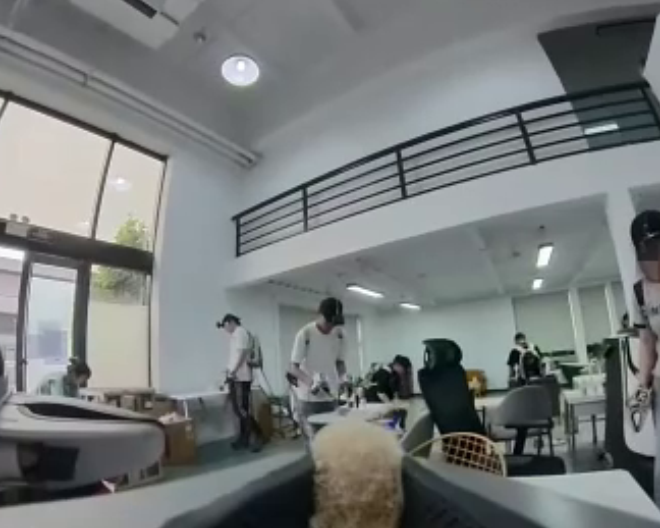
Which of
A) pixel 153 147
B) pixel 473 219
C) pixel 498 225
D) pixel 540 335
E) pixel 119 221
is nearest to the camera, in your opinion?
pixel 473 219

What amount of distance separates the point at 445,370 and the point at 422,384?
10.28 inches

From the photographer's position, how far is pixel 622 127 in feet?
7.854

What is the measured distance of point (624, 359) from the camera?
1.462 m

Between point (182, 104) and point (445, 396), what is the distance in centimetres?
576.2

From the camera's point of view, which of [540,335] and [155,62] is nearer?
[155,62]

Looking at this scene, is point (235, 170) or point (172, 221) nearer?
point (172, 221)

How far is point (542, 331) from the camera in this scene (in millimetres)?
5718

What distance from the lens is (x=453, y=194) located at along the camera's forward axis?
321.7 centimetres

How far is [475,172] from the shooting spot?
3.324m

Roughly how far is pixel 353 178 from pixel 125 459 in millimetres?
4251

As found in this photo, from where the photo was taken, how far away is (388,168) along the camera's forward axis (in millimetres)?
3931

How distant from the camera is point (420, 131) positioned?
3862 millimetres

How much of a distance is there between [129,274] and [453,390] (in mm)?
4466

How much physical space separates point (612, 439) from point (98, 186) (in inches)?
253.78

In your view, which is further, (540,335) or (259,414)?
(540,335)

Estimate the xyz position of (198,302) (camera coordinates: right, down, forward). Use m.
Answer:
(-2.026, 0.560, 4.556)

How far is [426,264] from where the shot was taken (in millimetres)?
4938

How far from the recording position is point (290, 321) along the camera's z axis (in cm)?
592.6

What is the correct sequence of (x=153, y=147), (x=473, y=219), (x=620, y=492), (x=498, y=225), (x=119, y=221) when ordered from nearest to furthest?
(x=620, y=492), (x=473, y=219), (x=498, y=225), (x=119, y=221), (x=153, y=147)

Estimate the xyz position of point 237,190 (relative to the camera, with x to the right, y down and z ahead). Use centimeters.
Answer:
(-174.1, -138.9, 572.0)

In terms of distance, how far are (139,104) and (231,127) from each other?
5.779ft

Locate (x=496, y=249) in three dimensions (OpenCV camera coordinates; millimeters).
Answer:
(2524, -267, 4303)
